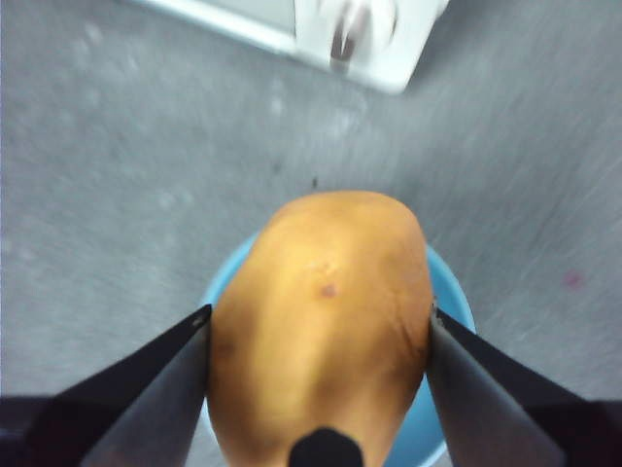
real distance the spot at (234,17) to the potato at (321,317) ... 206 millimetres
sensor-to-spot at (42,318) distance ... 241 millimetres
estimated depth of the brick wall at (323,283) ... not visible
